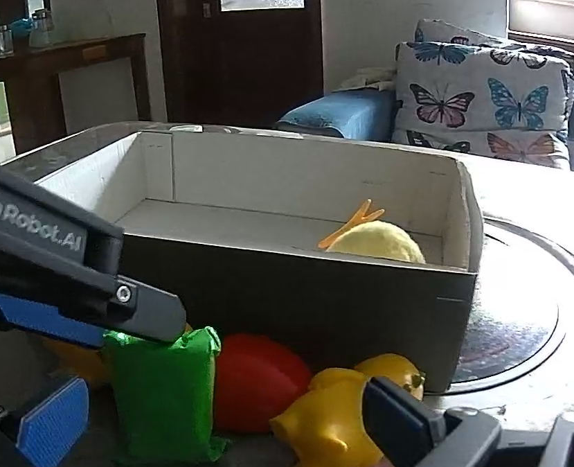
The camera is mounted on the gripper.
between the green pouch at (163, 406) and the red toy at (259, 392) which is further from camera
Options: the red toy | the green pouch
the red toy
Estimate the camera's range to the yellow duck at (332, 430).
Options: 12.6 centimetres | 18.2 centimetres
18.2 centimetres
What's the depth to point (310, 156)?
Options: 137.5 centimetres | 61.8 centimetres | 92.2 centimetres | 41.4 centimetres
41.4 centimetres
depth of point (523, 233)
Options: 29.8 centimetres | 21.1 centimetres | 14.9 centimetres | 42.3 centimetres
42.3 centimetres
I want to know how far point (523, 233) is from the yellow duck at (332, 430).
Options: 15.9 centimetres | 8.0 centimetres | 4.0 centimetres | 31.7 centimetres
31.7 centimetres
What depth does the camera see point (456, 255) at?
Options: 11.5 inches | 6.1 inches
11.5 inches
